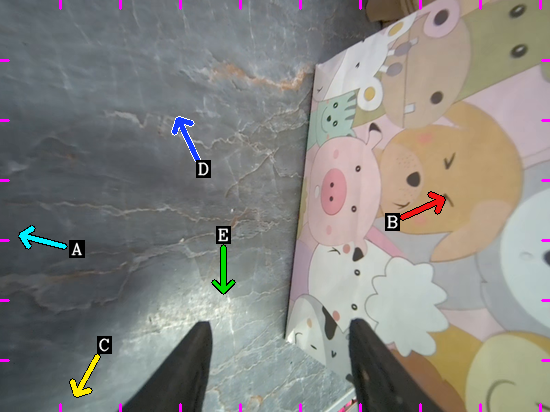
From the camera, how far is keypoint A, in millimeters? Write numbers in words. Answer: eighty-seven millimetres
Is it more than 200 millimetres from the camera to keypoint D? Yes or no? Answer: no
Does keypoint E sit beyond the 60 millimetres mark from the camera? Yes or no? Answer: yes
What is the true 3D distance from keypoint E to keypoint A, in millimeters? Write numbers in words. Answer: ninety-four millimetres
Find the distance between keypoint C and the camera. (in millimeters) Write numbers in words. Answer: one hundred millimetres
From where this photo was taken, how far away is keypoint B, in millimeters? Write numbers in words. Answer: one hundred eleven millimetres
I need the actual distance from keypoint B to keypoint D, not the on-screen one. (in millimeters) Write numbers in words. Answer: one hundred thirty-eight millimetres
